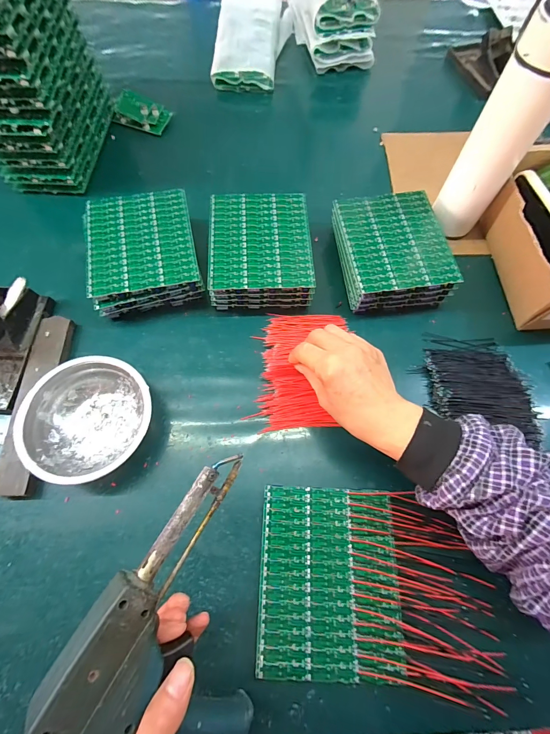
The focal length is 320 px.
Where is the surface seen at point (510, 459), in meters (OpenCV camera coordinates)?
(0.185, 0.072, 0.253)

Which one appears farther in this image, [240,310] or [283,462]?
[240,310]

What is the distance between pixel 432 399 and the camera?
37.5 cm

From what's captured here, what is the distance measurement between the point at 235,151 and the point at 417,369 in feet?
1.54

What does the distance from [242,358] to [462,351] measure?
271 mm

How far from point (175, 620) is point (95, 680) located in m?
0.06

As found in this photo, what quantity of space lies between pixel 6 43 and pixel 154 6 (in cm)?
54.0

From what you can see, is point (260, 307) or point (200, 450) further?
point (260, 307)

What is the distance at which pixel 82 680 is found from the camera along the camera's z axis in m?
0.18

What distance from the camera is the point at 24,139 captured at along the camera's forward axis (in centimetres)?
41.8

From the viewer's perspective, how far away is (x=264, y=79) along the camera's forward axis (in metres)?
0.57

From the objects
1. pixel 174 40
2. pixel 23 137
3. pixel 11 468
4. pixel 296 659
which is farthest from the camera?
pixel 174 40

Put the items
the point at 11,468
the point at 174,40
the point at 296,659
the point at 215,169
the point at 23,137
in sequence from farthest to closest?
the point at 174,40
the point at 215,169
the point at 23,137
the point at 11,468
the point at 296,659

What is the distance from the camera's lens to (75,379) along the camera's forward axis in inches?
14.07

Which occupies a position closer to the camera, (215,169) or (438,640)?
(438,640)

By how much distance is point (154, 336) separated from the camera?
0.41 m

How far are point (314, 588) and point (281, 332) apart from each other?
0.876 feet

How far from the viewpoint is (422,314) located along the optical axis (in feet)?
1.40

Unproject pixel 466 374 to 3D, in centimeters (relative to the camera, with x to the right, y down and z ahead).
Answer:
(22.1, 0.9, 37.4)

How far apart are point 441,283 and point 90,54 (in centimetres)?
61.8

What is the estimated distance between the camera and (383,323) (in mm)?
419

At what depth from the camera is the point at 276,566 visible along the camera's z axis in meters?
0.30

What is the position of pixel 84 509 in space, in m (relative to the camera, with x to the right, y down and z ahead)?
(-0.191, 0.143, 0.323)
